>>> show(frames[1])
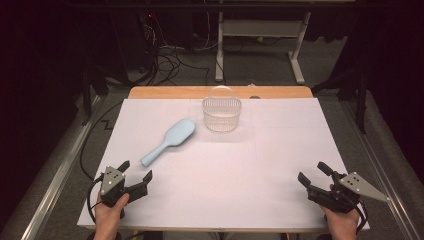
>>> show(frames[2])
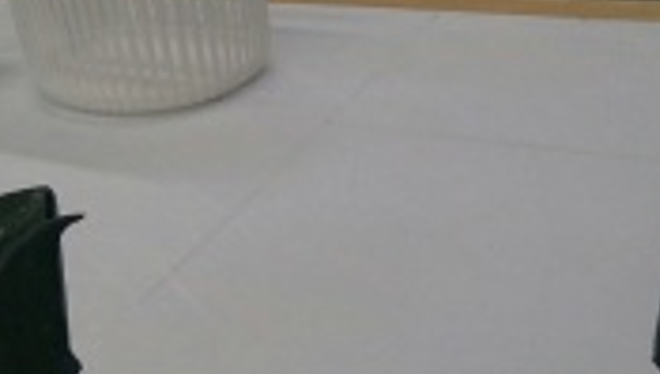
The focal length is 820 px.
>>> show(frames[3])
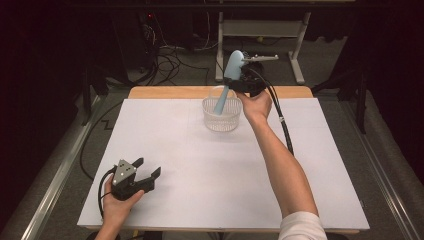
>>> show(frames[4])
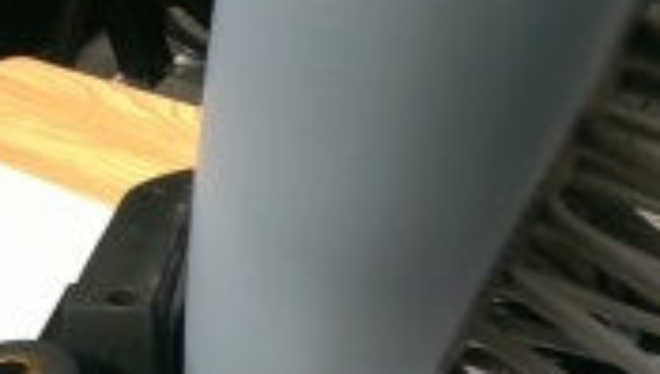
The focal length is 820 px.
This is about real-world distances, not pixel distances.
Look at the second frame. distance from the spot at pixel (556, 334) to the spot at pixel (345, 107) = 17.3 cm
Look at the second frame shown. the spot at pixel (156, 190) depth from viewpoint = 32.1 cm
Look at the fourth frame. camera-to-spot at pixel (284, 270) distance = 6.2 cm
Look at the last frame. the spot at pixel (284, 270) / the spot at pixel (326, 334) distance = 0.7 cm
